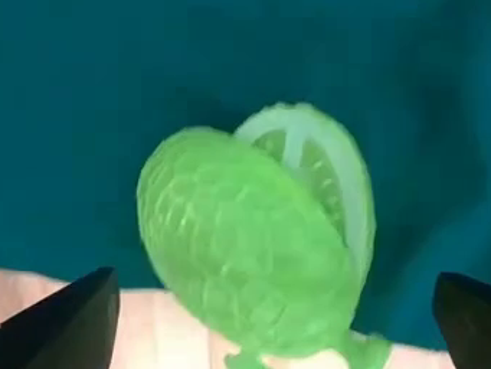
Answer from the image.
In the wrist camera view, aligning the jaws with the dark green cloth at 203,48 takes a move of 2cm to the left and 5cm up.
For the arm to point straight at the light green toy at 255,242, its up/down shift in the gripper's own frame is 1cm up.
